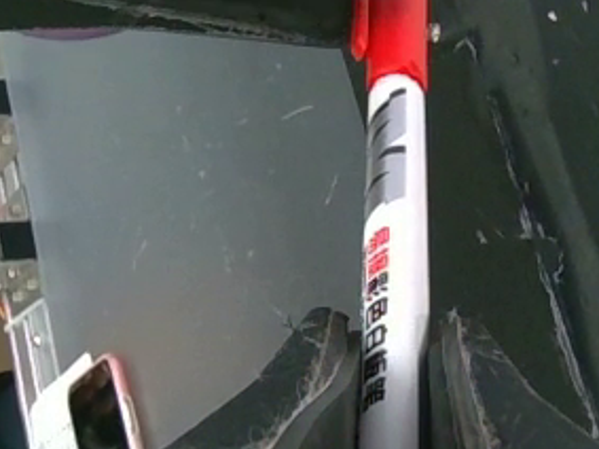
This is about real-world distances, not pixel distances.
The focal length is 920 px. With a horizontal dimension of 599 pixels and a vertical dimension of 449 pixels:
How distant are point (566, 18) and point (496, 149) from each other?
57 millimetres

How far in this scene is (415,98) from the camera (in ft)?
0.521

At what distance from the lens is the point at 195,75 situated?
528 mm

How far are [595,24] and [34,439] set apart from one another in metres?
0.557

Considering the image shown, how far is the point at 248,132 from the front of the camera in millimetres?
488

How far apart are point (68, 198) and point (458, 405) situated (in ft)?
1.943

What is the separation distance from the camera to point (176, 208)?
1.800 ft

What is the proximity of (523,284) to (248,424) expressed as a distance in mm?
264

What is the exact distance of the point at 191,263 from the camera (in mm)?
535

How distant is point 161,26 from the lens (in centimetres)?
16.6

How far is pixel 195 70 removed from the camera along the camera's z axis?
528 millimetres

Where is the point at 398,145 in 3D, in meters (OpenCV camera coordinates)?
(0.017, -0.013, 0.152)

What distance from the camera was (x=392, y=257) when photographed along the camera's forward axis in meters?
0.139

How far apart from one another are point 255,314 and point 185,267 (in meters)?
0.073

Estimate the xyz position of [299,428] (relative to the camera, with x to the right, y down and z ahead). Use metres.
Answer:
(0.000, 0.020, 0.092)

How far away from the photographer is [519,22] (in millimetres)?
342

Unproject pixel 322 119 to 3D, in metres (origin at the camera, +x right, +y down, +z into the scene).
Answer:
(0.012, -0.050, 0.437)

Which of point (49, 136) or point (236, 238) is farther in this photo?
point (49, 136)

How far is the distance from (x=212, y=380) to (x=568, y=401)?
0.242 metres
